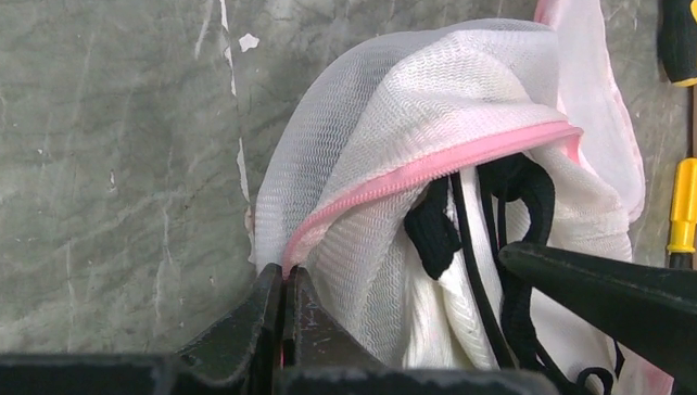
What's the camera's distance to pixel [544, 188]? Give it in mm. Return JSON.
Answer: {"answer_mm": 168}
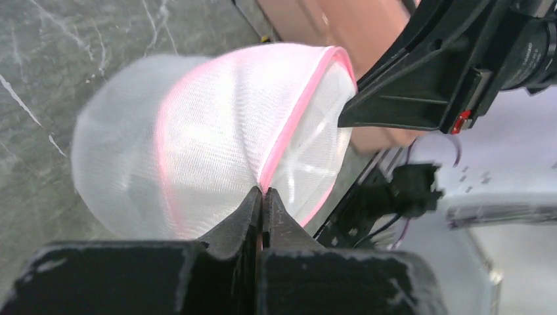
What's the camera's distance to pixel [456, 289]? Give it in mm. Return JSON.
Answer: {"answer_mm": 682}
